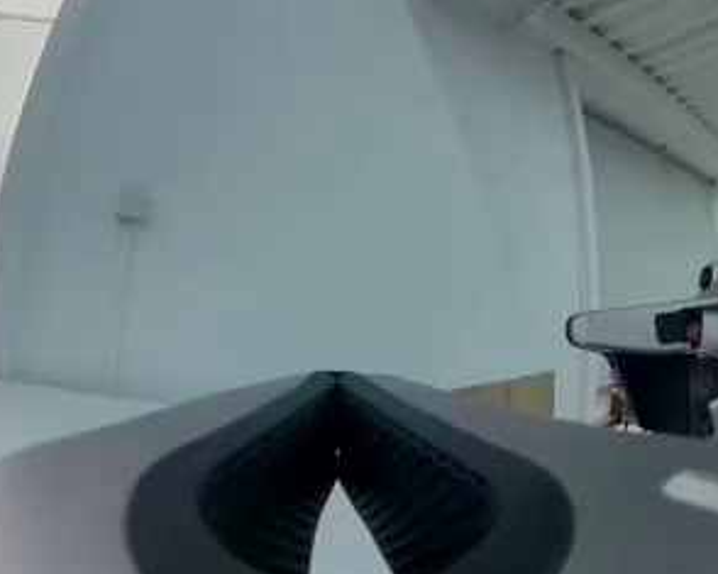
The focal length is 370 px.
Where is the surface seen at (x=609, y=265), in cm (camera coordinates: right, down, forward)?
(166.3, -7.5, 224.3)

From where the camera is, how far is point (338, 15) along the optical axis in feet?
3.74

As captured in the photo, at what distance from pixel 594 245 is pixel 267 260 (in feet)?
5.38

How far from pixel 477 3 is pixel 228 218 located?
66.33 inches

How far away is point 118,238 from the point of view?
0.87m

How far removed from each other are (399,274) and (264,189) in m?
0.53

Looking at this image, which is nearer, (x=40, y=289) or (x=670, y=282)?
(x=40, y=289)

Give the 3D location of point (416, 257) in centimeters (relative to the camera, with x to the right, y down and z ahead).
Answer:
(19.9, -9.8, 127.9)

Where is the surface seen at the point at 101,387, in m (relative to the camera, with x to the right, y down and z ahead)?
(-0.663, 0.296, 0.864)

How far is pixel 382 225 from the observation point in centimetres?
122.1

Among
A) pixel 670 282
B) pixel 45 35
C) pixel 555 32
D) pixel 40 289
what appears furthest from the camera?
pixel 670 282

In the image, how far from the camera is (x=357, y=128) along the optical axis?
3.873 feet

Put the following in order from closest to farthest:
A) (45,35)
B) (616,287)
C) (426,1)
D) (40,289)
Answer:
(40,289)
(45,35)
(426,1)
(616,287)

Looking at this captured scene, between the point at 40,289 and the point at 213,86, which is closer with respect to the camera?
the point at 40,289

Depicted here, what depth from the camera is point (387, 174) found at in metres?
1.23

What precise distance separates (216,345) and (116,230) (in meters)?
0.42

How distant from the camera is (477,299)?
1402 mm

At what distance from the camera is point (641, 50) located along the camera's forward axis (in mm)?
1947

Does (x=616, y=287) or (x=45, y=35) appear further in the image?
(x=616, y=287)

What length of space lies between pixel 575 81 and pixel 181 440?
251.8cm

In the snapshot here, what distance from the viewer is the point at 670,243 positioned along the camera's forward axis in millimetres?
2764

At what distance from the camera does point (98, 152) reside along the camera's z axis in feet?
2.73

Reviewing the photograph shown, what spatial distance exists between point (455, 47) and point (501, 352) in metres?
1.33
